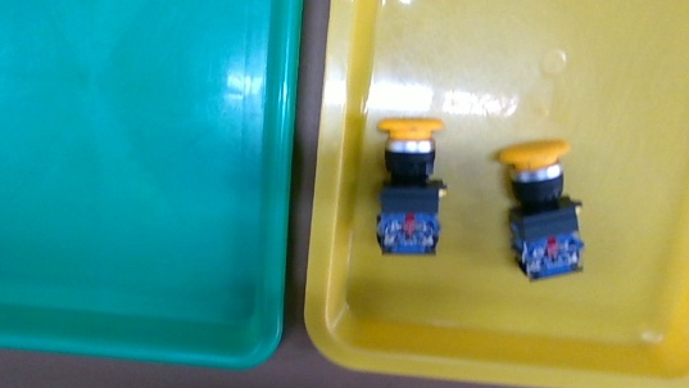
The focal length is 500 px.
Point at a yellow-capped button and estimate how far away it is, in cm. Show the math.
Pixel: (533, 154)
Edge pixels: (502, 162), (570, 148)
Apparent size = √((570 - 502)² + (162 - 148)²) = 69 px
True size ≈ 3.9 cm
Distance = focal length · true size / apparent size = 500 · 3.9 / 69 = 28.3 cm
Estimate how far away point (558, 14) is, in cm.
28.8
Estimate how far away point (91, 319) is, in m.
0.325
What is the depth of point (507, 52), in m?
0.293
